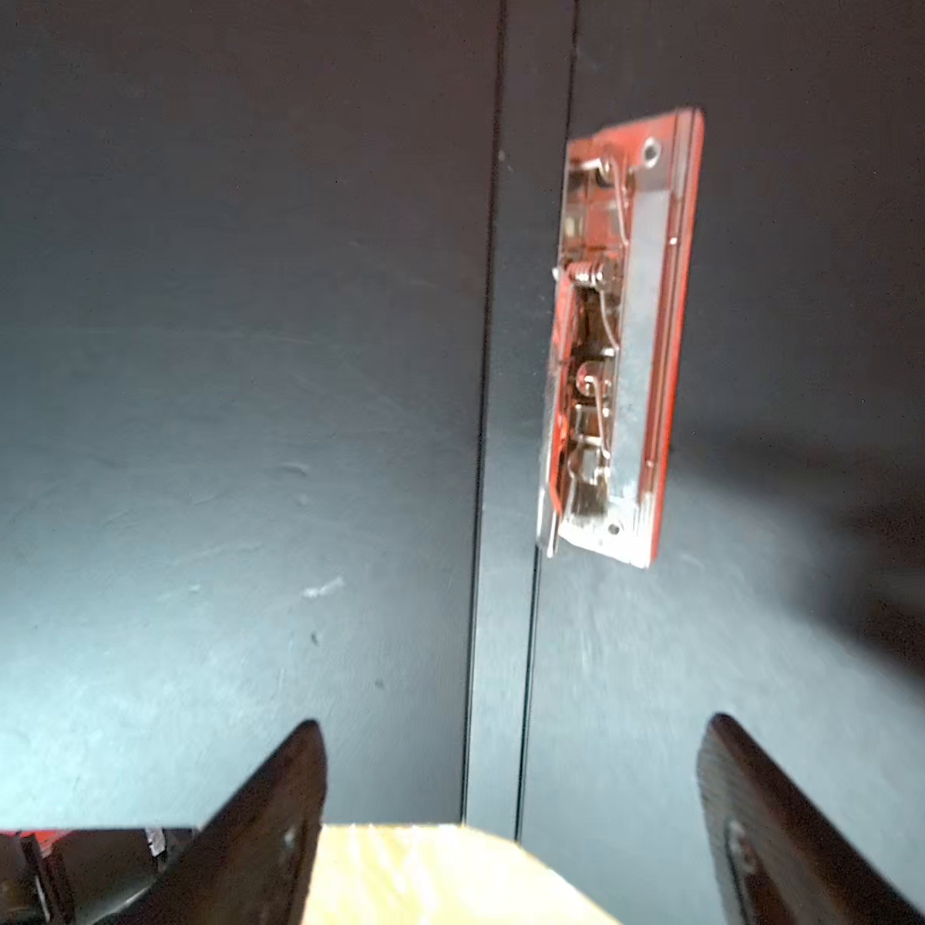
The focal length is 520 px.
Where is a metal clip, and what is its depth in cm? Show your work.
Pixel: (620, 344)
Opposite edges: (553, 325), (682, 339)
Size in pixels = √((682 − 553)² + (339 − 325)²) = 130 px
True size ≈ 3.3 cm
Depth = focal length × true size / size in pixels = 520 × 3.3 / 130 = 13.2 cm
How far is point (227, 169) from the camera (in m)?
0.14
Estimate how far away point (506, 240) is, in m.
0.14
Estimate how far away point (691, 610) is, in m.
0.13
